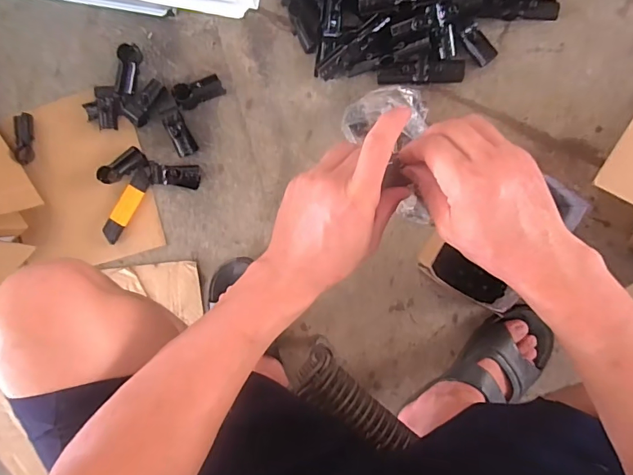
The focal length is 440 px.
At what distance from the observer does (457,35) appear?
2.259 ft

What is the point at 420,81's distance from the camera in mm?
703

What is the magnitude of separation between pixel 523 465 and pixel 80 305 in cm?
42.2

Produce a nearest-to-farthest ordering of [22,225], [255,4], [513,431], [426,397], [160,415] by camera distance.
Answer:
1. [160,415]
2. [513,431]
3. [255,4]
4. [426,397]
5. [22,225]

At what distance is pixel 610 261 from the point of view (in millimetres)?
712

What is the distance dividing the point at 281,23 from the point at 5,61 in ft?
1.656

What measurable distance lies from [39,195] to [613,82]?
3.137 ft

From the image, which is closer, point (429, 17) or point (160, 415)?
point (160, 415)

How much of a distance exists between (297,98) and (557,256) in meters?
0.520

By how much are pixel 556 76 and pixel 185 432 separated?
0.733 meters

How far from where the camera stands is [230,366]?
1.115ft

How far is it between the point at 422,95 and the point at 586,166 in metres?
0.272

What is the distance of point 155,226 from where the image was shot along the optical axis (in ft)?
2.424

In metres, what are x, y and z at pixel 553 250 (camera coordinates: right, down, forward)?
(0.167, 0.009, 0.320)

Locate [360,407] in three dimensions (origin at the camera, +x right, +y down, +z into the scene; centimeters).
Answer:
(5.3, 20.5, 53.1)

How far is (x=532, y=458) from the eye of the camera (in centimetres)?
41.5

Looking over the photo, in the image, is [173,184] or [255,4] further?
[173,184]

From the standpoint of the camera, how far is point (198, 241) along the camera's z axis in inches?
28.99

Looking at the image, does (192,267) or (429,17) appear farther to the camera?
(192,267)

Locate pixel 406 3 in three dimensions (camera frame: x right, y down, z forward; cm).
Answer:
(13.1, -34.4, 65.3)

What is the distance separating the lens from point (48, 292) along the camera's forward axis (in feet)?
1.135

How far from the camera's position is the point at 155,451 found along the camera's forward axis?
30.1 centimetres

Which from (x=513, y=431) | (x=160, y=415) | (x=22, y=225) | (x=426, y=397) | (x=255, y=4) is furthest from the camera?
(x=22, y=225)
